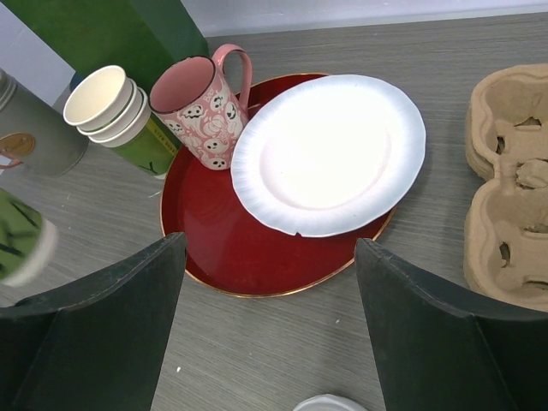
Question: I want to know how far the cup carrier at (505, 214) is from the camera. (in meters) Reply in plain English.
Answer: The distance from the camera to the cup carrier at (505, 214) is 0.26 meters.

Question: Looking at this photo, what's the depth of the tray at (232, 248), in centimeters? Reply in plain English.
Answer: The depth of the tray at (232, 248) is 39 centimeters.

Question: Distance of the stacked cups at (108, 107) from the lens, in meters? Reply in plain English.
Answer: From where the picture was taken, the stacked cups at (108, 107) is about 0.36 meters away.

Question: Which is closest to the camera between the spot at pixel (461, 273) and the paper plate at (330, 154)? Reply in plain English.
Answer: Between the spot at pixel (461, 273) and the paper plate at (330, 154), the one closer to the camera is the spot at pixel (461, 273).

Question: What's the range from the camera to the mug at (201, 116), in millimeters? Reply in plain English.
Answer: Along the camera's viewing axis, the mug at (201, 116) is 361 millimeters out.

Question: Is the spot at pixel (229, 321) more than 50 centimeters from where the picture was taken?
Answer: No

